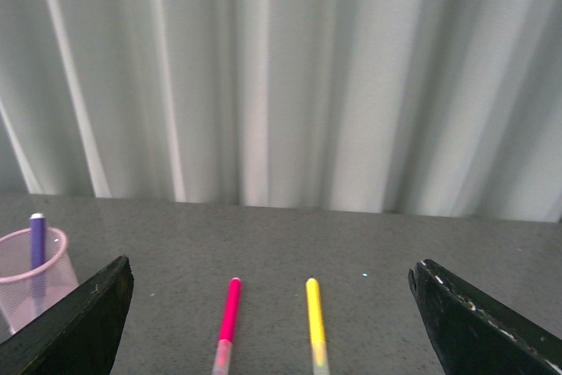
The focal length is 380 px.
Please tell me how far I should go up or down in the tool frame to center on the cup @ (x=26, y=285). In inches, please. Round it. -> Approximately 7 inches down.
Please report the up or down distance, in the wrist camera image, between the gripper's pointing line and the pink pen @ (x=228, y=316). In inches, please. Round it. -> Move 10 inches down.
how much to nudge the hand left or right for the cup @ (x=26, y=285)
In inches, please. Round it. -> 9 inches to the left, roughly.
